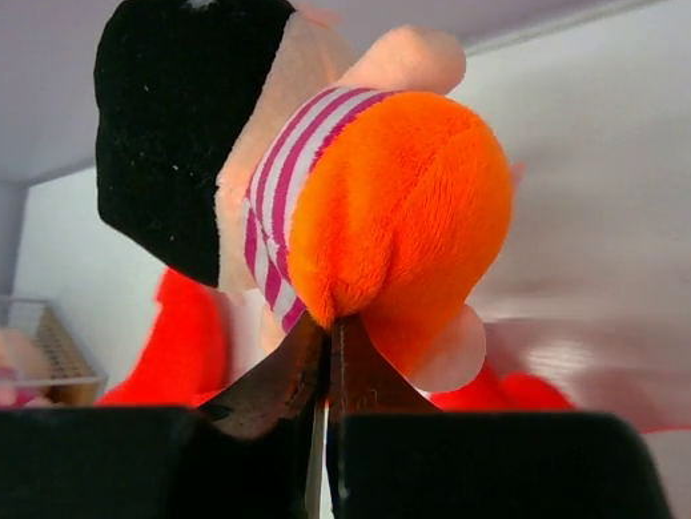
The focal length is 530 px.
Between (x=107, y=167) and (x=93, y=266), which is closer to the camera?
(x=107, y=167)

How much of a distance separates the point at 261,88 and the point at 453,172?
69 millimetres

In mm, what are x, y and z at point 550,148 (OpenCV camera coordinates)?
(110, -60, 279)

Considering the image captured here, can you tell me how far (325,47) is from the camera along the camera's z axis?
16.4cm

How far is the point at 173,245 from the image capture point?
0.592ft

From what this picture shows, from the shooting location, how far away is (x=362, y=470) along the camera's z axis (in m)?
0.03

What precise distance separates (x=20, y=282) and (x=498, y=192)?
846mm

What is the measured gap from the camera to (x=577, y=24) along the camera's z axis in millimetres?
279

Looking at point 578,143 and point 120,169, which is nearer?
point 120,169

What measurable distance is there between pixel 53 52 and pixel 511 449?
0.46 metres

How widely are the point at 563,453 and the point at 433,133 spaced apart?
104 millimetres

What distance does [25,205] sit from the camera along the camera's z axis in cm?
83.4

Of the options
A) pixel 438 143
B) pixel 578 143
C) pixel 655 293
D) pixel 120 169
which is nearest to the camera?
pixel 438 143

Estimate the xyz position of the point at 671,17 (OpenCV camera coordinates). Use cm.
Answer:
(15.9, -11.8, 24.8)

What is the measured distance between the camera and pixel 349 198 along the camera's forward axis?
0.402 feet

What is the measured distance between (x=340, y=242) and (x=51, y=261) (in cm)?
72.4

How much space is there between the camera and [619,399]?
24.1cm

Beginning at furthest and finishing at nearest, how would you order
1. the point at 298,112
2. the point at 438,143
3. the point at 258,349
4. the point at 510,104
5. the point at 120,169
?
1. the point at 258,349
2. the point at 510,104
3. the point at 120,169
4. the point at 298,112
5. the point at 438,143

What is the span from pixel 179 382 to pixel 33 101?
0.32 meters

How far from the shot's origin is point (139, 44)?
0.17 metres

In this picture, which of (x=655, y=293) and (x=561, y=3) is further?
(x=561, y=3)

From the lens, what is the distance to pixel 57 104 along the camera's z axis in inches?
19.73

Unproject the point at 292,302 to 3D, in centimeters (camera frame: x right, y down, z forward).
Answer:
(-1.4, 1.1, 13.6)
